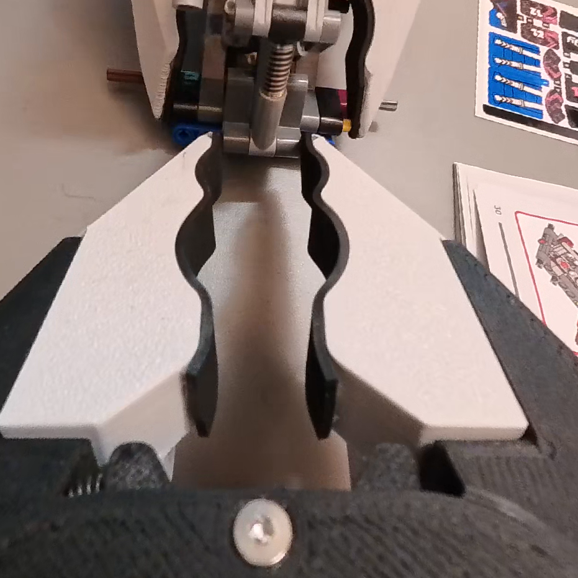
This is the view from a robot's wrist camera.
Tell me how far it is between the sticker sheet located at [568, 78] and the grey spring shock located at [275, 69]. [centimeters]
16.3 centimeters

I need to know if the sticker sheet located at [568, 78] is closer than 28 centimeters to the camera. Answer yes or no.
yes

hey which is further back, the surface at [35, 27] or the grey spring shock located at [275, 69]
That would be the surface at [35, 27].

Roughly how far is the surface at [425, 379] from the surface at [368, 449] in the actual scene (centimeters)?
Around 1.4 centimeters, point to point.

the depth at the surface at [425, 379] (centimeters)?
The depth is 7.4 centimeters.

